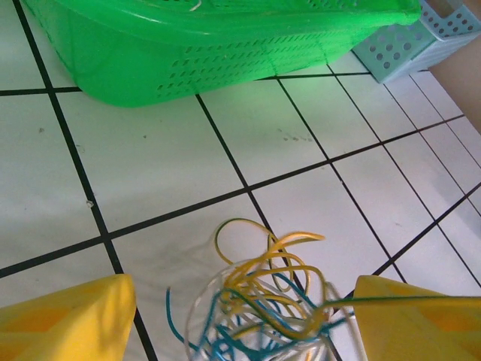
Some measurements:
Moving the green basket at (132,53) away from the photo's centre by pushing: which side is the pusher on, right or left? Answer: Right
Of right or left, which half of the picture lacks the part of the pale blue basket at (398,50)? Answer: Left
